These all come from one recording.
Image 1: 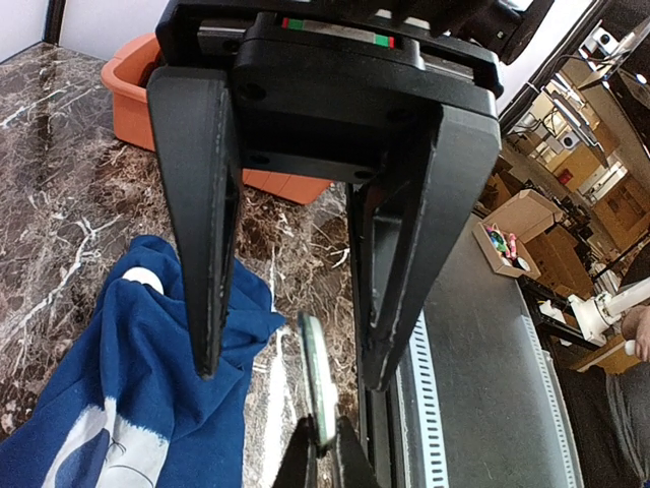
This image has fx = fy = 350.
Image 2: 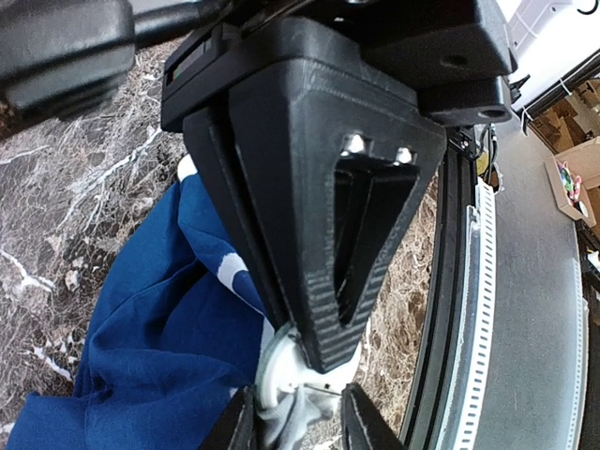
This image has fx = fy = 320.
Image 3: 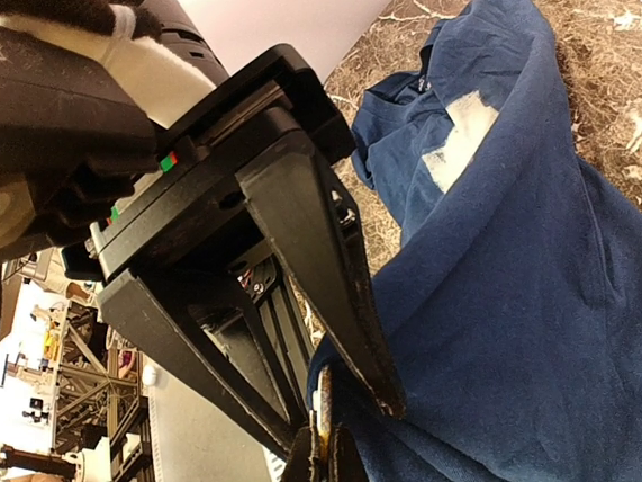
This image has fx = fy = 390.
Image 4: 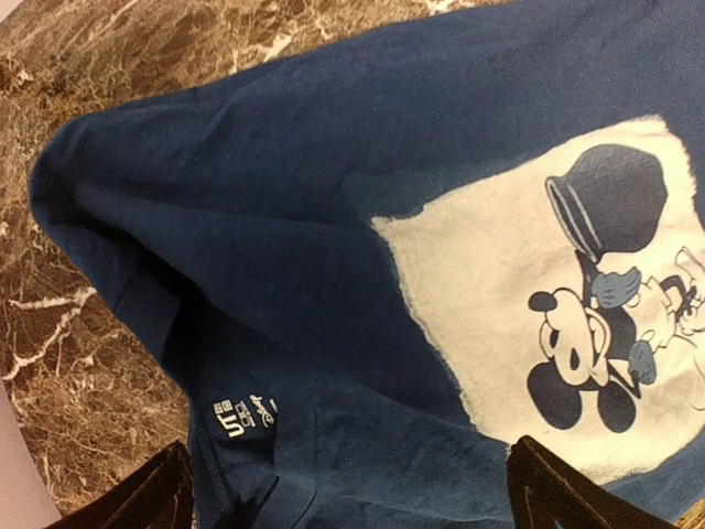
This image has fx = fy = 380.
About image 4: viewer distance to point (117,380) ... 195mm
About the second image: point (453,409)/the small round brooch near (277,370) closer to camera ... the small round brooch near (277,370)
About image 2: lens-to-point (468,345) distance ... 329mm
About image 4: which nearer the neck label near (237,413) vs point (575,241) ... point (575,241)
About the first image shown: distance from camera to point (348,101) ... 84mm
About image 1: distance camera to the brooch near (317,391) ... 78mm
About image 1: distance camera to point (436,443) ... 363mm
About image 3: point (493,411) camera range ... 130mm
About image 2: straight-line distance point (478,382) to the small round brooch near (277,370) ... 365mm
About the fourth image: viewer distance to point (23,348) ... 208mm
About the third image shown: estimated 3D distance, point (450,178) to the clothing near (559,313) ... 157mm
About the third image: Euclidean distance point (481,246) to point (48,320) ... 3875mm
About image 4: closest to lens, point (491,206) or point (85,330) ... point (491,206)
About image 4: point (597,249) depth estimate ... 154mm
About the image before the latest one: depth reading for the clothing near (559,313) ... 176mm
